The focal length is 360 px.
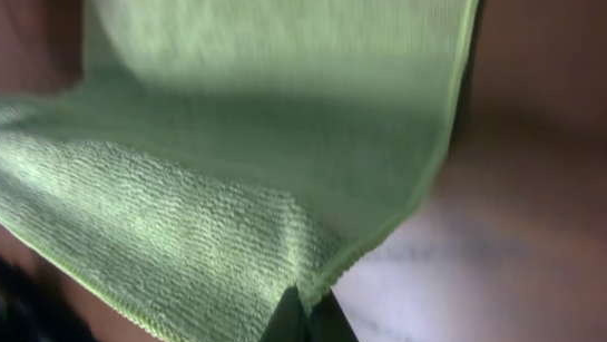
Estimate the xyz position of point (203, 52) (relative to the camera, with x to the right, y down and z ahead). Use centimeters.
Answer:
(-5.8, -6.8, 21.1)

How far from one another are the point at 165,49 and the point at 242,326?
0.610 ft

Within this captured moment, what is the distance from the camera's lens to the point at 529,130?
5.29 inches

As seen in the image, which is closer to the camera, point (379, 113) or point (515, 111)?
point (515, 111)

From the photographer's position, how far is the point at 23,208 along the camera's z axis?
7.18 inches

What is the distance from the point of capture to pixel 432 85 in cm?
14.8

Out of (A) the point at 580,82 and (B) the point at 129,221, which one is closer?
(A) the point at 580,82

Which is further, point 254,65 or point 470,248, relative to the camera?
point 254,65

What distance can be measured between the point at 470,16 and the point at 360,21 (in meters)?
0.045

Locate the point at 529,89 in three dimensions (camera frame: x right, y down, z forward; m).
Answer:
(0.083, -0.030, 0.133)

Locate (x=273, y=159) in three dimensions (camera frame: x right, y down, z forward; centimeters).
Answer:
(-1.4, -0.5, 16.8)

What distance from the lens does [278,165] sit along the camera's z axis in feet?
0.538

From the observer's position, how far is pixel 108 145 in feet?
0.578

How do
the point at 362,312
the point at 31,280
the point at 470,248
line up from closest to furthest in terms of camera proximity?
the point at 470,248 → the point at 362,312 → the point at 31,280

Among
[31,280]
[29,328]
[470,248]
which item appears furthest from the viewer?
[31,280]

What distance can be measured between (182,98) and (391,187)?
0.141 metres

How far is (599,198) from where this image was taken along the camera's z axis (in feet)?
0.409

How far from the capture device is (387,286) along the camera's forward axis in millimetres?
171

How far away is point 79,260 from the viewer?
0.506 ft

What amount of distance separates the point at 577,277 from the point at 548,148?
4.8 cm

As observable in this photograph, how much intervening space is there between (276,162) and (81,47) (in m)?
0.238

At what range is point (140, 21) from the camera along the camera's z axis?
9.42 inches

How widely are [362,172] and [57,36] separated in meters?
0.327
